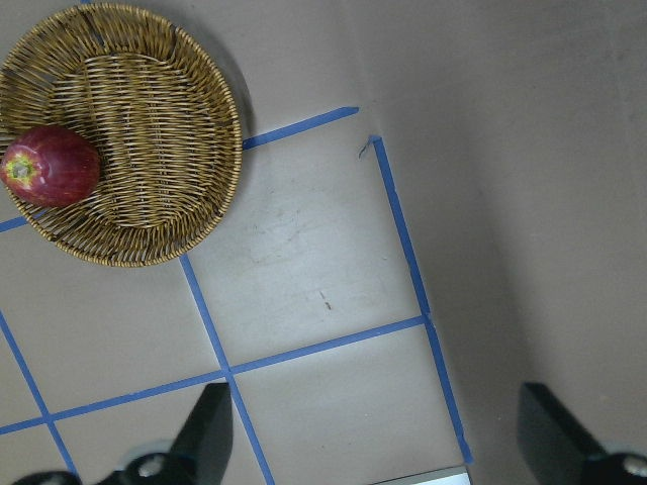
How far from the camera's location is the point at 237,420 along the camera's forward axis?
558 millimetres

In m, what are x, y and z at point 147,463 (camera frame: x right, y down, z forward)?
(-0.040, 0.048, 0.101)

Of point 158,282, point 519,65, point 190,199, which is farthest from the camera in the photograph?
point 158,282

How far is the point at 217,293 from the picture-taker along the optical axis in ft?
1.72

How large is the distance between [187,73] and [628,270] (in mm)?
491

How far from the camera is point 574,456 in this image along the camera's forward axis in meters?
0.10

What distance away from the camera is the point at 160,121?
0.48 metres

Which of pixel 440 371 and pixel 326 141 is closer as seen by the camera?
pixel 326 141

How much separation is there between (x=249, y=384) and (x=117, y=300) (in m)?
0.18

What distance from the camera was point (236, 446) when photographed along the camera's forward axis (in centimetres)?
56.6

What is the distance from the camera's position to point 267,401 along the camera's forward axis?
1.803ft

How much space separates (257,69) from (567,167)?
322mm

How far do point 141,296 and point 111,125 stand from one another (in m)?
0.19

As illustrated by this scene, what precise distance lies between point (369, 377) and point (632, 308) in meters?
0.29

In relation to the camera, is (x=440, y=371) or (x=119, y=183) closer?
(x=119, y=183)

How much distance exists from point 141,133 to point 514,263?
408 millimetres

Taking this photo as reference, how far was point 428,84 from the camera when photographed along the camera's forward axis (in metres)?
0.46

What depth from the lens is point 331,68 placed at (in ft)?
1.51

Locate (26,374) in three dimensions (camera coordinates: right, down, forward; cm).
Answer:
(-36.5, 15.9, 56.2)

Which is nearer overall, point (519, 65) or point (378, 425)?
point (519, 65)

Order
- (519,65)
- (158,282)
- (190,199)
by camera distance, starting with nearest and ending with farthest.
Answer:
1. (519,65)
2. (190,199)
3. (158,282)

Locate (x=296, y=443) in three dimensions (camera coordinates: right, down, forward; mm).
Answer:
(-42, 239, 559)

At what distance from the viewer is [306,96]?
1.536ft
